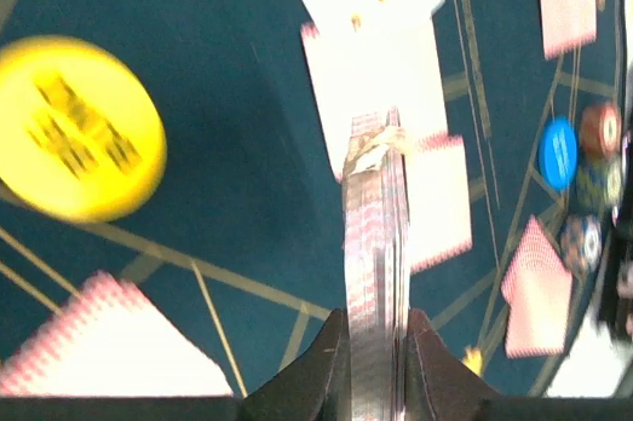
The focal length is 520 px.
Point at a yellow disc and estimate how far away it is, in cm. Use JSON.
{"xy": [62, 110], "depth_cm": 15.5}
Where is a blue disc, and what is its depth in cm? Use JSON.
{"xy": [557, 153], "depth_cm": 38.1}
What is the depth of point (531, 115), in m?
0.360
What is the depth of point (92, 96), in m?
0.161
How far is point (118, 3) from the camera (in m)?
0.167
